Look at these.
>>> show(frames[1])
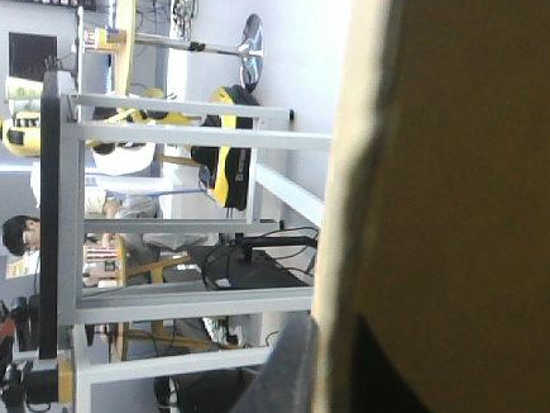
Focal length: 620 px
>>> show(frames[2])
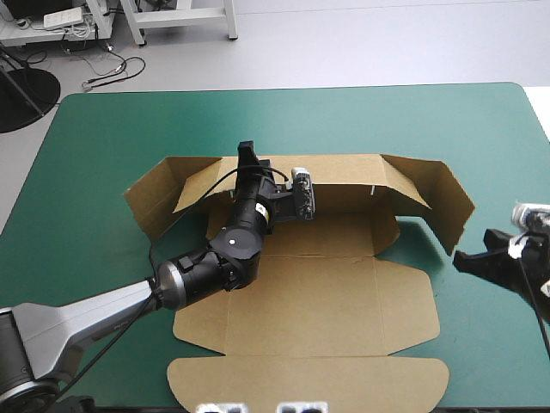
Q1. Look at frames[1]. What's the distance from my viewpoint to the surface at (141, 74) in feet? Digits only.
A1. 17

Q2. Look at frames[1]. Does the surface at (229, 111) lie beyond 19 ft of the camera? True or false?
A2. false

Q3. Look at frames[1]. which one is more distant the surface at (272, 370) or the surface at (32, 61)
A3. surface at (32, 61)

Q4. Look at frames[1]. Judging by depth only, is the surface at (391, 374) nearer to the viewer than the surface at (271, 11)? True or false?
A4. true

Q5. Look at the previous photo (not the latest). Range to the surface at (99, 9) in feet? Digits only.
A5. 19

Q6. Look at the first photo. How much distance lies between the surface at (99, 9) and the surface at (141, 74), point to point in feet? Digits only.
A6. 3

